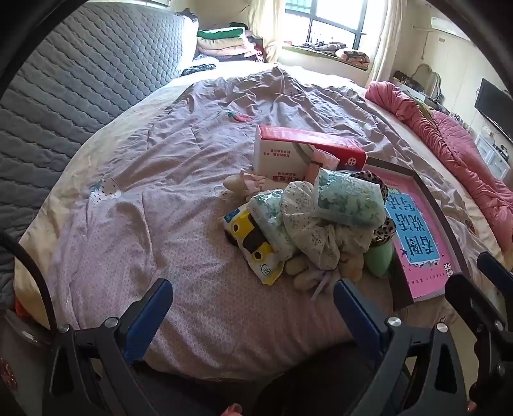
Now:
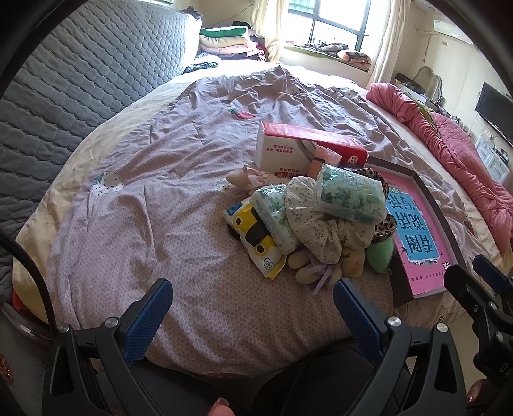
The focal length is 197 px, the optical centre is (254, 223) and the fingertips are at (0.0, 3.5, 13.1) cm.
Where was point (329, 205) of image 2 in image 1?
[325, 211]
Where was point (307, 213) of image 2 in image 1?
[304, 219]
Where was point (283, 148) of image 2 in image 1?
[280, 152]
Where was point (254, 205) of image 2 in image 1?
[251, 212]
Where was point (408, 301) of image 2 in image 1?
[408, 305]
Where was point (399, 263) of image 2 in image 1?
[399, 266]
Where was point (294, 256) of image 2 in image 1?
[292, 262]
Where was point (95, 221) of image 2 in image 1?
[94, 229]
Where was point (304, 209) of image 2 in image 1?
[301, 215]
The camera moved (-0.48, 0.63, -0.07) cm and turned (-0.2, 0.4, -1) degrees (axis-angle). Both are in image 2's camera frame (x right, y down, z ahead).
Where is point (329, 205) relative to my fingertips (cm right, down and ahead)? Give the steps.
In image 1: (325, 211)
Lens distortion: small
Corrected for the turn = (325, 211) rotated by (0.2, -0.4, 1) degrees = (324, 212)
Shift in y = 212 - 205 = 7 px, too small to triangulate
Depth by eye ≈ 17.6 cm
Right of the camera ≈ 7.0 cm
Down from the camera ≈ -1.8 cm
From the fingertips = (right, down, depth) - fingertips = (7.0, -1.8, 17.6) - (0.0, 3.5, 13.1) = (7.0, -5.3, 4.5) cm
Between the fingers? no
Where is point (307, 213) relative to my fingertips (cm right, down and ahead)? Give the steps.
In image 1: (304, 219)
Lens distortion: small
Corrected for the turn = (304, 219) rotated by (0.2, -0.4, 1) degrees = (303, 219)
Shift in y = 219 - 213 = 6 px, too small to triangulate
Depth by eye ≈ 19.5 cm
Right of the camera ≈ 5.4 cm
Down from the camera ≈ -1.1 cm
From the fingertips = (right, down, depth) - fingertips = (5.4, -1.1, 19.5) - (0.0, 3.5, 13.1) = (5.4, -4.6, 6.4) cm
Between the fingers? no
